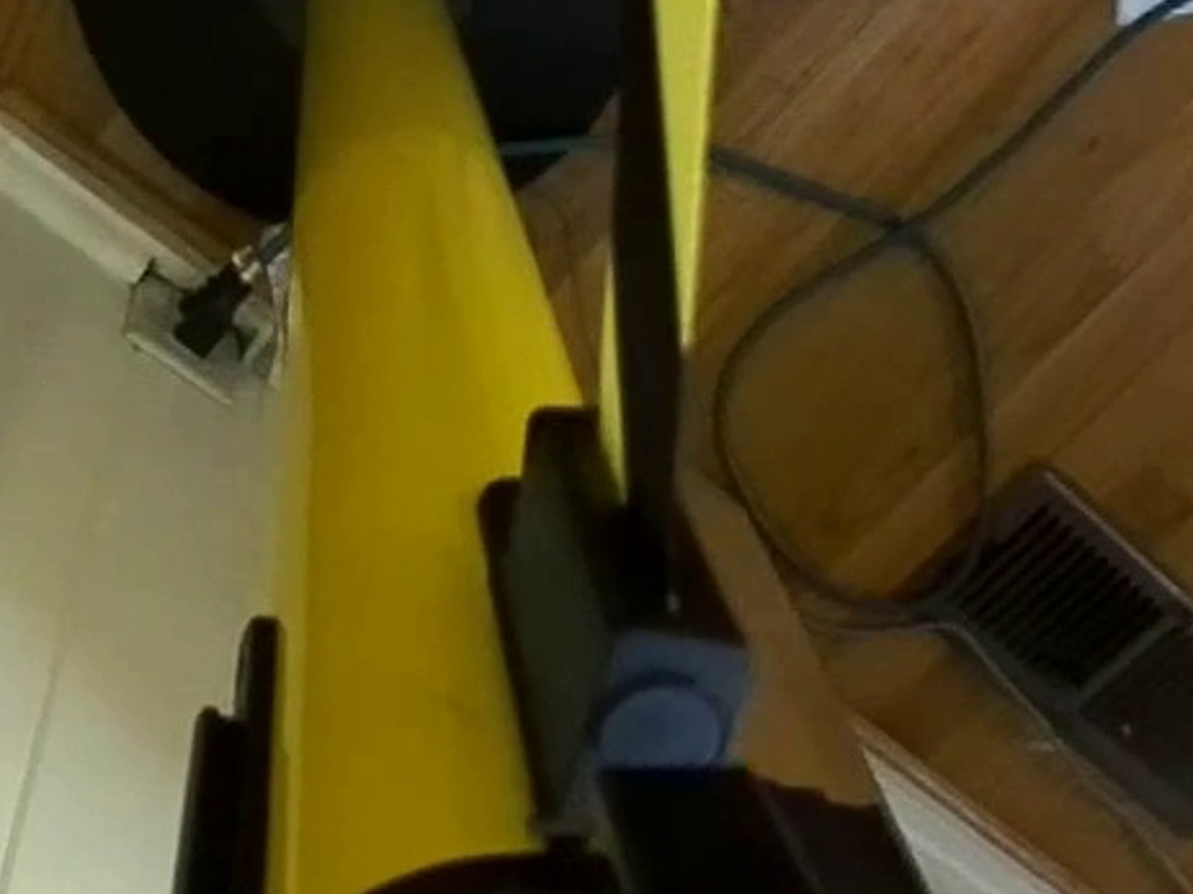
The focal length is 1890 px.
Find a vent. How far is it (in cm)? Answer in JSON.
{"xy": [1165, 699], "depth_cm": 138.0}
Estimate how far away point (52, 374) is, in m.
0.983
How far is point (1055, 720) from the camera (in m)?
1.388
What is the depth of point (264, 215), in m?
1.212
